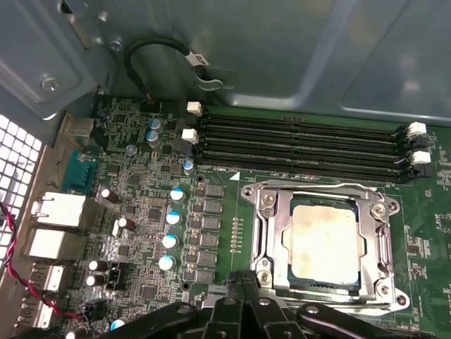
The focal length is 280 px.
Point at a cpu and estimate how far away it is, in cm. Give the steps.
Position in the image: (325, 241)
Opposite edges: (320, 282), (323, 205)
Size in the image = sqrt((323 - 320)**2 + (282 - 205)**2) = 77 px
True size ~ 4.4 cm
Depth = focal length * true size / size in the image = 280 * 4.4 / 77 = 16.0 cm
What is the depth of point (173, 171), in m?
0.185
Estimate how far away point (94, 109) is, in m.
0.199
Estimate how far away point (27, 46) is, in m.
0.110
